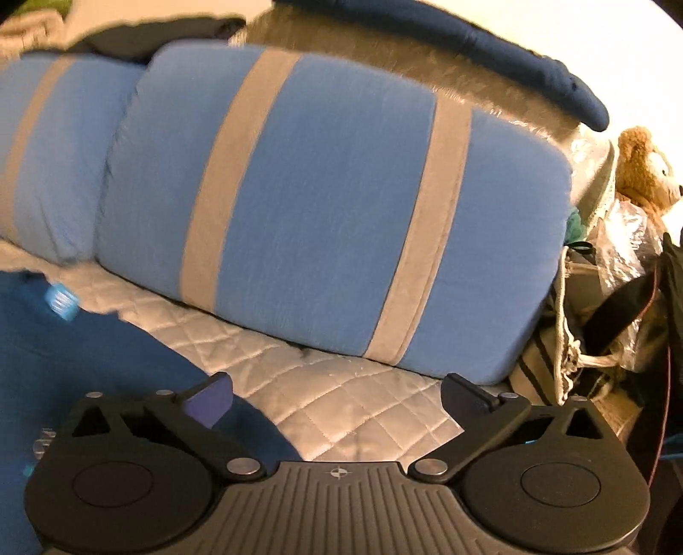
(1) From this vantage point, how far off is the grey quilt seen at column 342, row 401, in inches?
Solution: about 11.3 in
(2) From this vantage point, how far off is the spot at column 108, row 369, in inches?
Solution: about 9.0 in
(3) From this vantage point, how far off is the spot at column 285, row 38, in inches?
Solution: about 13.7 in
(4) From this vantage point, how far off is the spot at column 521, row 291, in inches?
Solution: about 12.9 in
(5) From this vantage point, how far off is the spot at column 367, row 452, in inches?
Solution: about 9.8 in
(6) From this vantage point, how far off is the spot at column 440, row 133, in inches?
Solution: about 11.5 in
